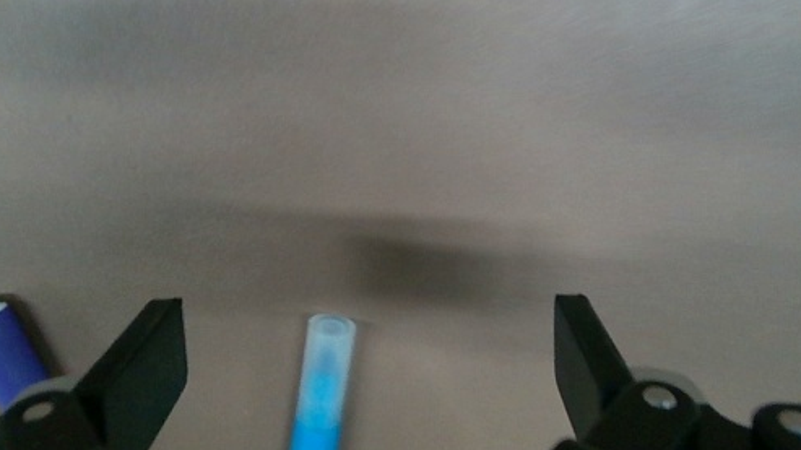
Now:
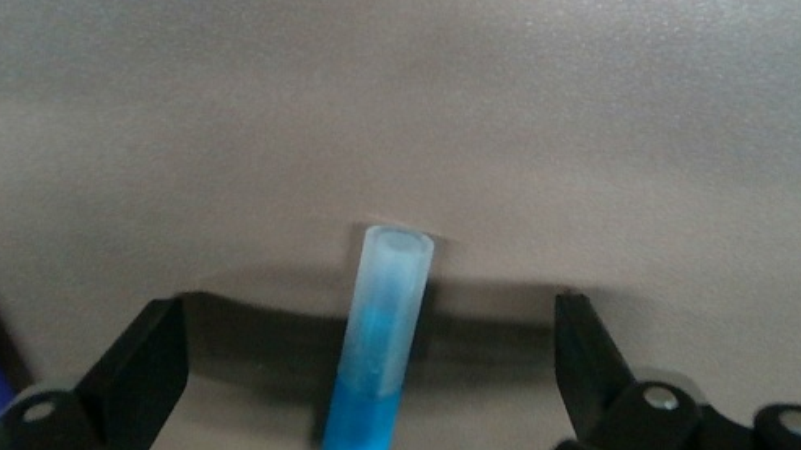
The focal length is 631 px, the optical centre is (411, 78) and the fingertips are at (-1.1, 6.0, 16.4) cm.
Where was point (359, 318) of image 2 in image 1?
[307, 379]
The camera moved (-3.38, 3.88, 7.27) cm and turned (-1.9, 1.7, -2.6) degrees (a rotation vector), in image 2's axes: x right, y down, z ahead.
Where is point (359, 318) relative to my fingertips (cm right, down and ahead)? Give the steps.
In image 1: (307, 379)
Lens distortion: small
With the camera's turn undone = (307, 379) rotated by (1.9, -1.7, 2.6) degrees = (276, 350)
Parallax in x = 276 − 359 = -83 px
Pixels from centre = 276 − 411 = -135 px
Depth = (focal length × move right − pixels from centre × move ahead) / parallax = (631 × (-3.38) − (-135) × 7.27) / (-83) = (-2132.78 − (-981.45)) / (-83) = -1151.33 / (-83) = 13.9 cm
Right of the camera = (x − centre x) × depth / focal length = (359 − 411) × 13.9 / 631 = -1.1 cm
Down from the camera = (y − centre y) × depth / focal length = (318 − 78) × 13.9 / 631 = 5.3 cm
Offset = (right, down, depth) − fingertips = (-1.1, 5.3, 13.9) − (-1.1, 6.0, 16.4) = (0.0, -0.7, -2.5) cm
Would closing now pinch that exact spot? yes
